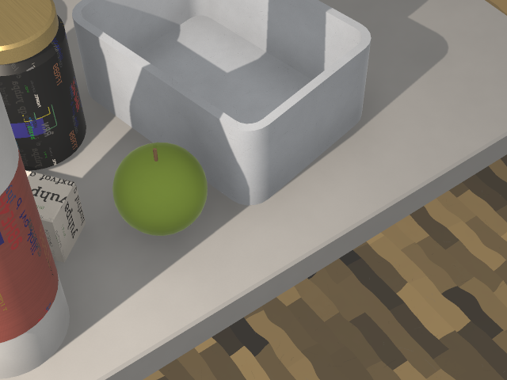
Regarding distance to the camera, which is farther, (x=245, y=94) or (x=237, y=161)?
(x=245, y=94)

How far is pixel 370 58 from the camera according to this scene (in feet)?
2.32

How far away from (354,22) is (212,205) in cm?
16.3

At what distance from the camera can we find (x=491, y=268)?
1.43 m

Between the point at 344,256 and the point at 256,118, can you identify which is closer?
the point at 256,118

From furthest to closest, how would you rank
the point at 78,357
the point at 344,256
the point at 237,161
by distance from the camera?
the point at 344,256
the point at 237,161
the point at 78,357

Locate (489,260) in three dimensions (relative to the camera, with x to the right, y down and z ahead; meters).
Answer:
(0.388, 0.116, 1.443)

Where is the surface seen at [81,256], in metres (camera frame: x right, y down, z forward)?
(-0.114, 0.044, 0.583)

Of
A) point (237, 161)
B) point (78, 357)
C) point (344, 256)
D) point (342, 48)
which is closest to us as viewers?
point (78, 357)

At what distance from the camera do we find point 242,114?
2.174ft

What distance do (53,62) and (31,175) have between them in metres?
0.07

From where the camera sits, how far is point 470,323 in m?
1.37

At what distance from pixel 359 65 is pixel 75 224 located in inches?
8.74

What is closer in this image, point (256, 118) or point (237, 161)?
point (237, 161)

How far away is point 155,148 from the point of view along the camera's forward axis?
55.3 centimetres

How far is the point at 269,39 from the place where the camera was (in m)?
0.69

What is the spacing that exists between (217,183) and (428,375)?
80.5 centimetres

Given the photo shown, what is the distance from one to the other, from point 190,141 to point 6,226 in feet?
0.63

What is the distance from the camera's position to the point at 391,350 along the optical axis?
1338 mm

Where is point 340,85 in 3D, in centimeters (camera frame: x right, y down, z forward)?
(6.0, -7.2, 60.4)

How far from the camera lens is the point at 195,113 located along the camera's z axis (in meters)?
0.58

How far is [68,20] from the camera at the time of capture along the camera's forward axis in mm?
739

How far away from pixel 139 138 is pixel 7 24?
0.448 feet
